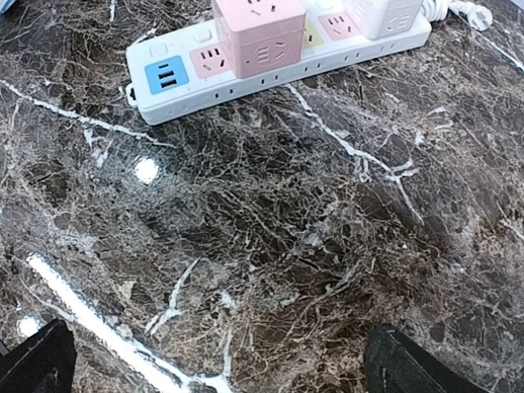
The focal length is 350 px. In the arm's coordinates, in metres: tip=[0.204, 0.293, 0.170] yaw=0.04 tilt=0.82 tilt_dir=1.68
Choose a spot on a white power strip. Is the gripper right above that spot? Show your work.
White power strip: at (170, 87)
Where the gripper would land: (237, 319)
Error right in the image ≈ -0.052 m
Error up in the image ≈ 0.183 m
Image right, in the arm's axes = (cos(yaw), sin(yaw)) = (cos(0.04), sin(0.04)) = (0.999, 0.040)
Image up, in the arm's axes = (-sin(yaw), cos(yaw)) = (-0.040, 0.999)
Move = error right × image right + error up × image up = -0.052 × (0.999, 0.040) + 0.183 × (-0.040, 0.999) = (-0.059, 0.181) m
New position = tip + move = (0.204, 0.293) + (-0.059, 0.181) = (0.145, 0.474) m
Length of the move = √((-0.059)² + 0.181²) = 0.190 m
Lined up (within 0.02 m)? 0.190 ≥ 0.02, so no
